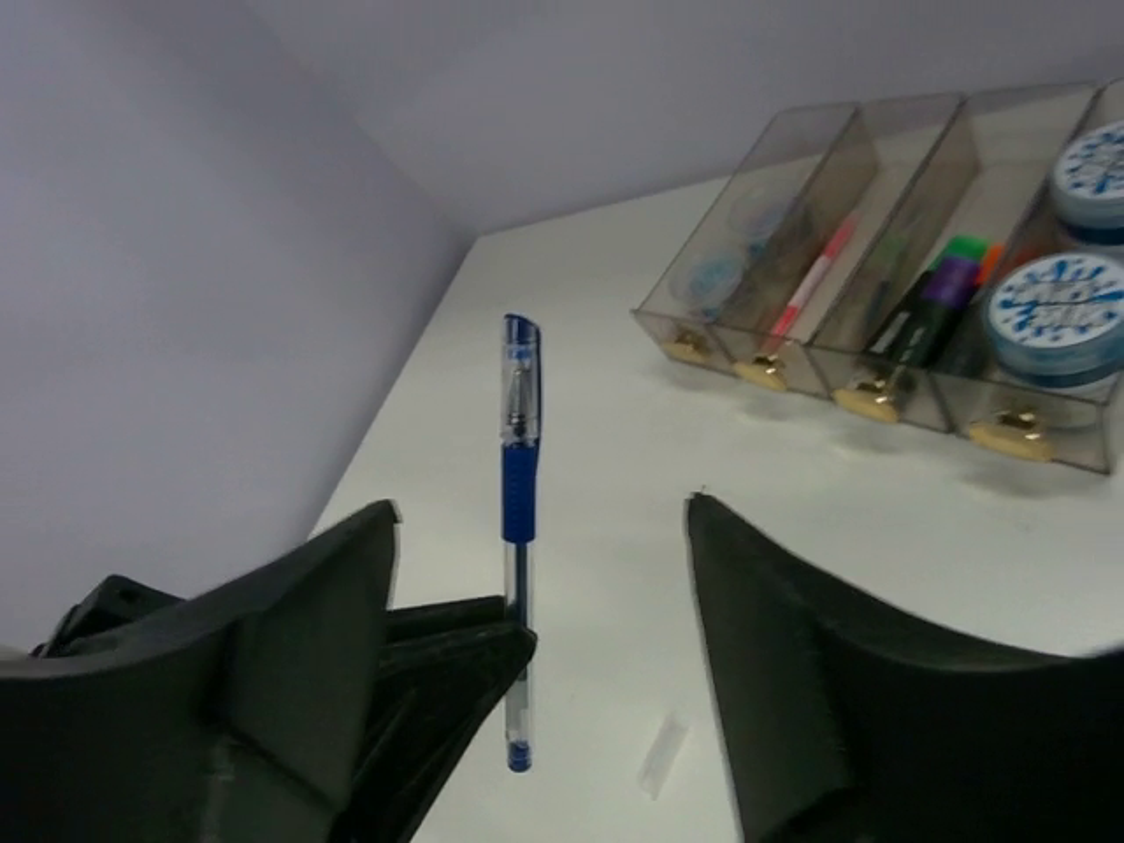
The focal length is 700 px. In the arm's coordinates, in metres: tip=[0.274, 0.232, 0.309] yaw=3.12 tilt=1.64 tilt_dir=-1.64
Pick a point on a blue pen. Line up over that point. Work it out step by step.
Blue pen: at (520, 425)
Where the gripper would land: (921, 825)
Gap right in the image ≈ -0.017 m
Gap up in the image ≈ 0.047 m
Image right, in the arm's axes = (cos(yaw), sin(yaw)) = (cos(3.12), sin(3.12)) = (-1.000, 0.022)
Image up, in the arm's axes = (-sin(yaw), cos(yaw)) = (-0.022, -1.000)
Move = gap right * image right + gap up * image up = -0.017 * (-1.000, 0.022) + 0.047 * (-0.022, -1.000) = (0.016, -0.047) m
New position = tip + move = (0.274, 0.232) + (0.016, -0.047) = (0.290, 0.185) m
Length of the move = sqrt(0.016^2 + (-0.047)^2) = 0.050 m
Lined up already (within 0.02 m)? 0.050 >= 0.02, so no
